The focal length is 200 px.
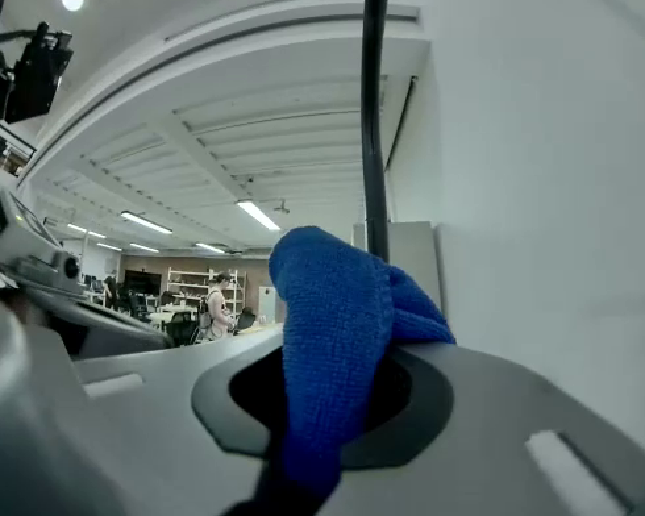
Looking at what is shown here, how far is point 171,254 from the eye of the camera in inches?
220.13

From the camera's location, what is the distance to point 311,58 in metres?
0.706

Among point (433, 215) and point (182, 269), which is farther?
point (182, 269)

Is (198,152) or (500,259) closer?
(500,259)

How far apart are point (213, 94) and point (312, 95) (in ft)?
2.358

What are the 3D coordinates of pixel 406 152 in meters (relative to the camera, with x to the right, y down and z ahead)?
(0.614, -0.762, 1.244)

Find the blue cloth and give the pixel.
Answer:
[329,324]

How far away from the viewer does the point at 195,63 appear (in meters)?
0.701

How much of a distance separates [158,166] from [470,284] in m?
3.204

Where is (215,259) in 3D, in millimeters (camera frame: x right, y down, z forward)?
(-3119, 124, 5475)

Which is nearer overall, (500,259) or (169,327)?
(500,259)

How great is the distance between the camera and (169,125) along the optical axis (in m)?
1.223

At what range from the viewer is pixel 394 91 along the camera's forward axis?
98.3 cm

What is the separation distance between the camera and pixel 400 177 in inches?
57.37

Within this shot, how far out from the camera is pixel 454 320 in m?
0.773

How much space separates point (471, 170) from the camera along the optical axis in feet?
1.845

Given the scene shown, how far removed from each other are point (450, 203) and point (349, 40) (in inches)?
36.38

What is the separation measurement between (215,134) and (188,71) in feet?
3.014
